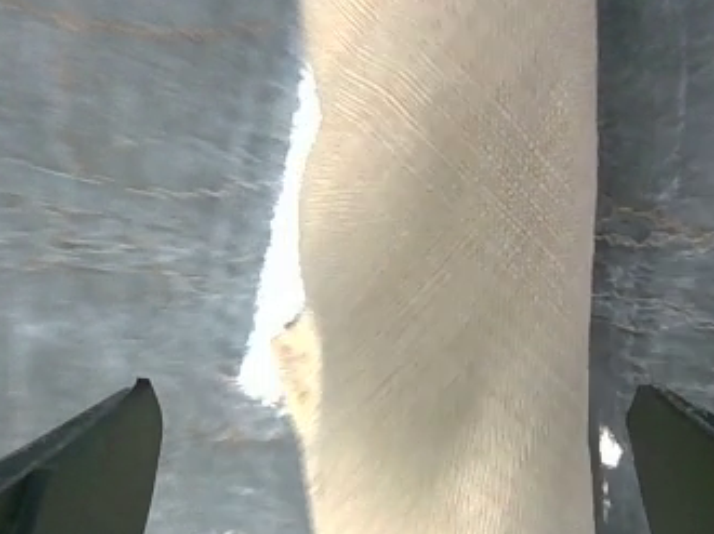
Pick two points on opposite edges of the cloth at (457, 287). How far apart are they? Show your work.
Physical size: about 5.2 cm
Endpoints: (306, 287), (589, 287)
Apparent size = 589 - 306 = 283 px
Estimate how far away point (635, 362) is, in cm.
18.3
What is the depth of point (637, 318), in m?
0.181
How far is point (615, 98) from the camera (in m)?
0.169
